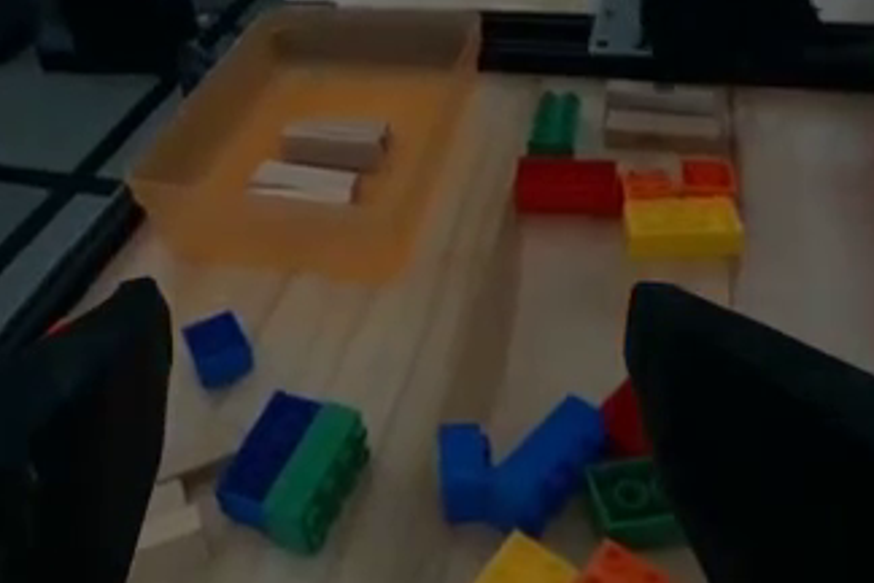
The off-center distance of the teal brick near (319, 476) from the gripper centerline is 2 cm to the left.
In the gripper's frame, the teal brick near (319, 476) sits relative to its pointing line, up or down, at 21 cm down.
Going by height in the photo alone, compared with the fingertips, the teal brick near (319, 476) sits lower.
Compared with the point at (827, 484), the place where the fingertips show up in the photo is higher.
